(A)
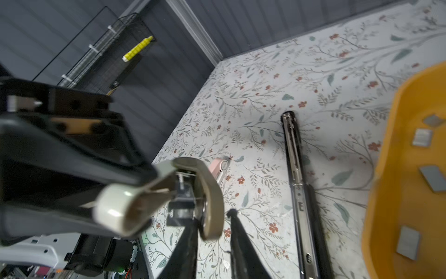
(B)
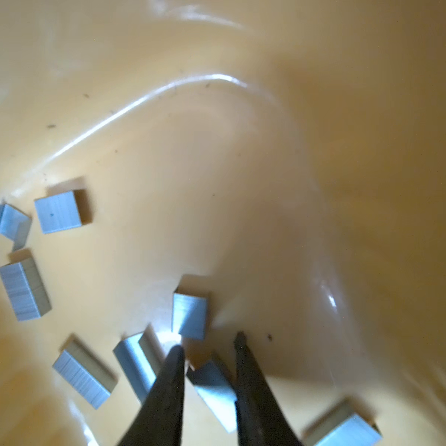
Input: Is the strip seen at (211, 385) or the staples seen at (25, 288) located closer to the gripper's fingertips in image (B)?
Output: The strip.
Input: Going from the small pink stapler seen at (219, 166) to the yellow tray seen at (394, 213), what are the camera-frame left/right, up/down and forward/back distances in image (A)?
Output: Right by 7.3 inches, down by 0.5 inches, back by 7.5 inches.
